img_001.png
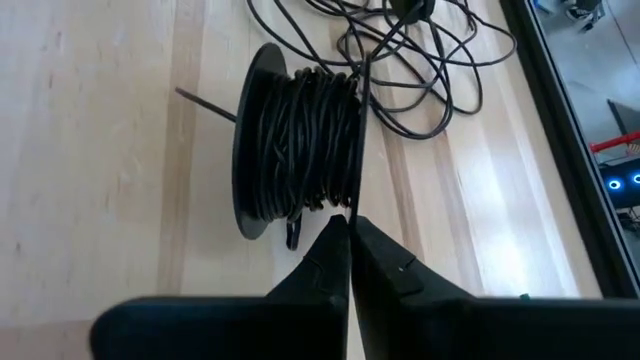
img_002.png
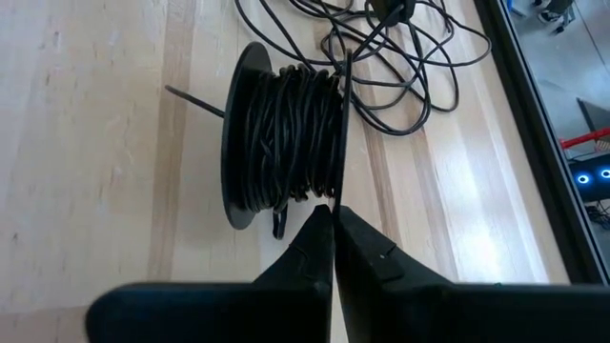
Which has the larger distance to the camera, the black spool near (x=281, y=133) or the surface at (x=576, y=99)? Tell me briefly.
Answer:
Farther: the surface at (x=576, y=99)
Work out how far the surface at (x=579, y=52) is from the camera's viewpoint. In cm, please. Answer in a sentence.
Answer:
Its depth is about 313.2cm.
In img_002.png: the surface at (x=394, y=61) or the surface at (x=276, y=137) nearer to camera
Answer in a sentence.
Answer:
I'd say the surface at (x=276, y=137).
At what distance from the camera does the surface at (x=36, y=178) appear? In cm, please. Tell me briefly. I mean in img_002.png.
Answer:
Depth: 10.8cm.
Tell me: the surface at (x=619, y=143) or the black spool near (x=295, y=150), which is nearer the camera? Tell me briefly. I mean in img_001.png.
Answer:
The black spool near (x=295, y=150).
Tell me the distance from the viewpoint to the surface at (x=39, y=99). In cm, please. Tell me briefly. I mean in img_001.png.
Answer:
About 11.7cm from the camera.
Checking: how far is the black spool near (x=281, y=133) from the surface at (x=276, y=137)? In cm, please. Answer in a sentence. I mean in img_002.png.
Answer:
It comes to 0.2cm.
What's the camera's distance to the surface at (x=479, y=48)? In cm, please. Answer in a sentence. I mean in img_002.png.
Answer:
It's roughly 31.8cm from the lens.
